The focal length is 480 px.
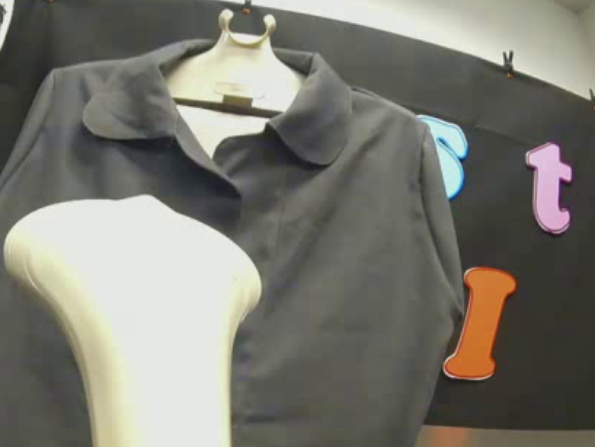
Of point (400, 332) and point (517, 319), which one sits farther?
point (517, 319)

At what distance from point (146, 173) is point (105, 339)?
33.5 centimetres

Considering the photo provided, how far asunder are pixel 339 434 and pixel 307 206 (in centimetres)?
23.9

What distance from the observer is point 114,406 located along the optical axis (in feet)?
0.335

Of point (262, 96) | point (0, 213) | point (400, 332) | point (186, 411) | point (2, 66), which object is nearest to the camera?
point (186, 411)

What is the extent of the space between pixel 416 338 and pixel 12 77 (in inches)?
52.05

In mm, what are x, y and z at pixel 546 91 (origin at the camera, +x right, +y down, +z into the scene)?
(949, -567, 1534)

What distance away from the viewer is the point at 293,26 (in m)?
1.355

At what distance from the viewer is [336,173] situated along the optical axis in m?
0.464

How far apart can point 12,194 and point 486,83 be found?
150.9cm

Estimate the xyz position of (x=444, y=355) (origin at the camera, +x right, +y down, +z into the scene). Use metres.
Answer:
(0.139, 0.131, 0.407)

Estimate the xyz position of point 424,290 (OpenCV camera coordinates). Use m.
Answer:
(0.122, 0.068, 0.439)

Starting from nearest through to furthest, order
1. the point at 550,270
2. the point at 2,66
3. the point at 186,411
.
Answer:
the point at 186,411
the point at 2,66
the point at 550,270

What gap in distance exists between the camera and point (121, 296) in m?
0.118

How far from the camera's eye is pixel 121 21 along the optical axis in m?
1.248

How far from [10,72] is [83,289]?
54.82 inches

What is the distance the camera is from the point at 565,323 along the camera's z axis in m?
1.324

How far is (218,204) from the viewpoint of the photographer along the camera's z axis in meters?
0.425

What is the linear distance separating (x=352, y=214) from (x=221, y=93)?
7.58 inches

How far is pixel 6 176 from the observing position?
1.244 feet

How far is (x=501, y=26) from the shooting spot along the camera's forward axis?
225.8cm

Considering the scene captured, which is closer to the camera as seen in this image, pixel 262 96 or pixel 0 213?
pixel 0 213

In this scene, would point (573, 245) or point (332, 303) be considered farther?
point (573, 245)
